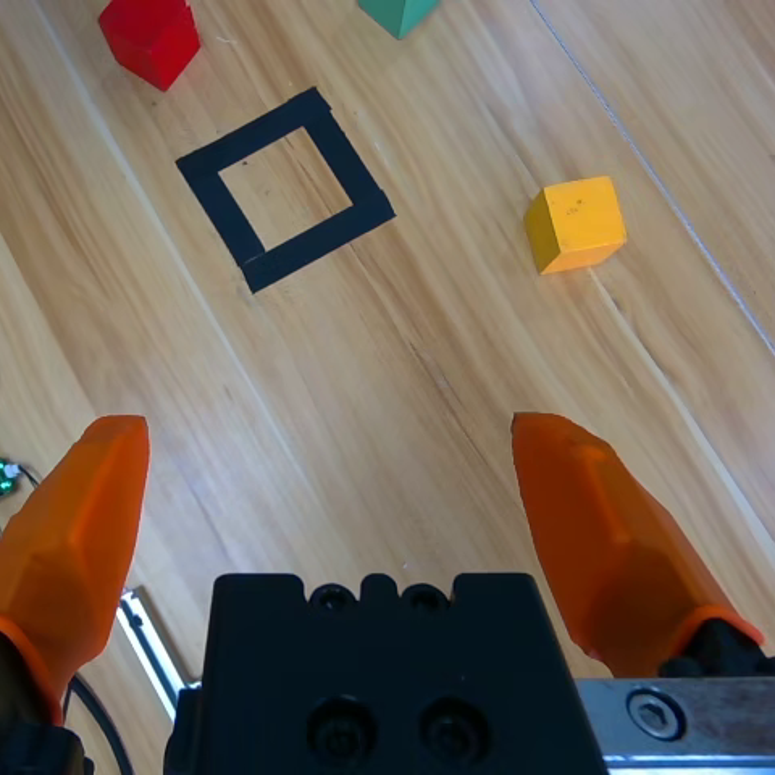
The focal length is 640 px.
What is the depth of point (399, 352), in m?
0.384
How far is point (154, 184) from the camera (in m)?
0.401
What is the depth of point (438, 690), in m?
0.068
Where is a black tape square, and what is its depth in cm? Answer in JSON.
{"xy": [283, 186], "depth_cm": 39.9}
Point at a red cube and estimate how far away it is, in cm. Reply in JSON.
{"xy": [150, 36], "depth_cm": 37.0}
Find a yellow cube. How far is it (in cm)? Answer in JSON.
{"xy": [575, 223], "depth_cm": 35.3}
